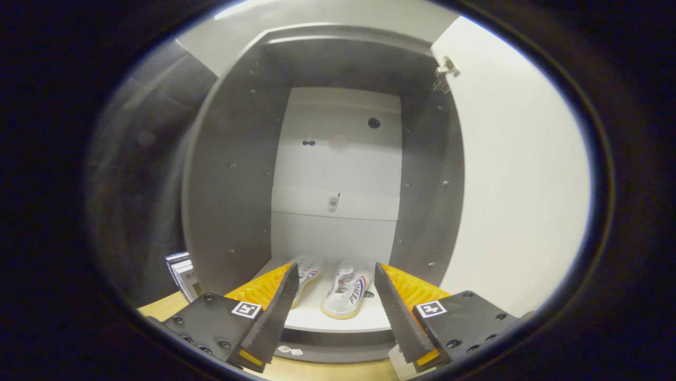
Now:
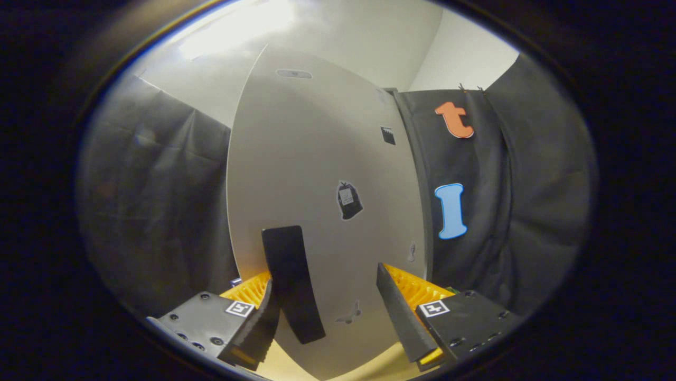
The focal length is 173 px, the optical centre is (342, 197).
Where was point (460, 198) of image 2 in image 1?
hidden
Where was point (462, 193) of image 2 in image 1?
hidden
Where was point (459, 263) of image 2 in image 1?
hidden
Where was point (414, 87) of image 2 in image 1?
hidden
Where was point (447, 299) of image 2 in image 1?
on the gripper
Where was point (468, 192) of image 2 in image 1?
hidden
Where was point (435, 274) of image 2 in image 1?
hidden
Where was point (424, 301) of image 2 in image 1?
on the gripper
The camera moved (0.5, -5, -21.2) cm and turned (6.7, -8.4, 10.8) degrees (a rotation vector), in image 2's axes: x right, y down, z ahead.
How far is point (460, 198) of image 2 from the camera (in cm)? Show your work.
In image 1: hidden, so can't triangulate
Estimated depth ≈ 71.6 cm
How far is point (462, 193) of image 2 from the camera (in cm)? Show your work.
In image 1: hidden, so can't triangulate
Estimated depth ≈ 71.2 cm
